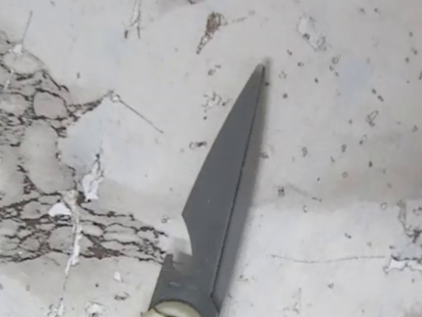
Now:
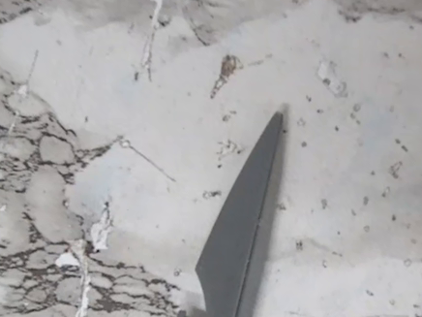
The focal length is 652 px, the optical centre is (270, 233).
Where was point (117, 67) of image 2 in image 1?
[107, 25]
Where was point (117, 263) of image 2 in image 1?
[107, 211]
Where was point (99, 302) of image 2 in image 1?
[90, 250]
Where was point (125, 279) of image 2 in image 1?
[115, 227]
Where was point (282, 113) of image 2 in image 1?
[264, 67]
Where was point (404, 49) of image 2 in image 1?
[379, 5]
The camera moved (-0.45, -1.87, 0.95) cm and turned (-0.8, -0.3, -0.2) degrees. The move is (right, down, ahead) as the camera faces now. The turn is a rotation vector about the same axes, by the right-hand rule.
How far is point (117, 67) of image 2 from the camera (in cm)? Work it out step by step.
Match in image 1: (107, 25)
Lens distortion: small, but non-square pixels can throw off triangulation
Estimated depth ≈ 21.0 cm
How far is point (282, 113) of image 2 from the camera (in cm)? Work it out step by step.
Match in image 1: (264, 67)
Lens distortion: small, but non-square pixels can throw off triangulation
Estimated depth ≈ 20.1 cm
